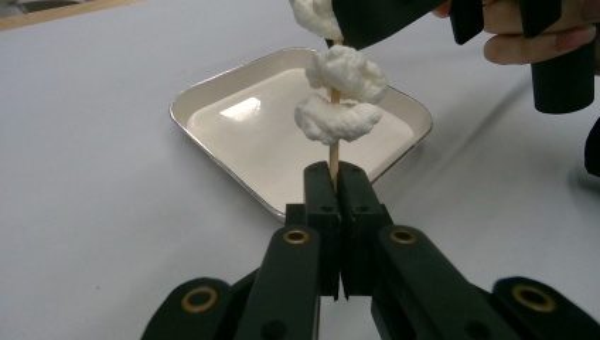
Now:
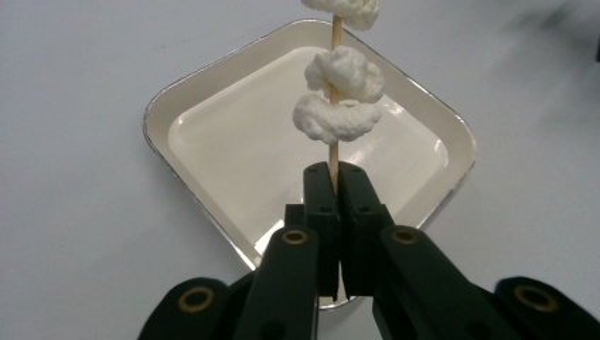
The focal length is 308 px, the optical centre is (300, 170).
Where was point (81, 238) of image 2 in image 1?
[114, 193]
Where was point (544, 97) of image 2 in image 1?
[491, 95]
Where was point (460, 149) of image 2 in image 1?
[422, 125]
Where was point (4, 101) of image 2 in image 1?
[61, 109]
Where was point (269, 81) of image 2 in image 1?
[266, 90]
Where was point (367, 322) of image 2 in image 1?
hidden
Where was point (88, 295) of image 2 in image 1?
[118, 230]
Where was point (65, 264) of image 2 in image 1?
[101, 210]
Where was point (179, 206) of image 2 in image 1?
[194, 171]
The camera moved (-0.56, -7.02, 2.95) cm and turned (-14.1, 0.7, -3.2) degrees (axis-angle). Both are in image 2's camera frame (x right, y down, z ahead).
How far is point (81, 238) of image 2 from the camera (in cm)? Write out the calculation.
Match in image 1: (114, 193)
Lens distortion: small
With the camera's turn undone = (114, 193) rotated by (14.1, -0.7, 3.2) degrees = (107, 106)
Parallax in y = 106 - 238 = -132 px
Pixels from centre = 106 - 170 = -64 px
Depth = (focal length * move down - pixels from centre * move ahead) / parallax = (308 * (-7.02) - (-64) * 2.95) / (-132) = (-2162.16 - (-188.8)) / (-132) = -1973.36 / (-132) = 14.9 cm
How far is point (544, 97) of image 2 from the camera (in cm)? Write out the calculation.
Match in image 1: (491, 95)
Lens distortion: small
With the camera's turn undone = (491, 95) rotated by (14.1, -0.7, 3.2) degrees = (510, 21)
Parallax in y = 21 - 97 = -76 px
Pixels from centre = 21 - 170 = -149 px
Depth = (focal length * move down - pixels from centre * move ahead) / parallax = (308 * (-7.02) - (-149) * 2.95) / (-76) = (-2162.16 - (-439.55)) / (-76) = -1722.61 / (-76) = 22.7 cm
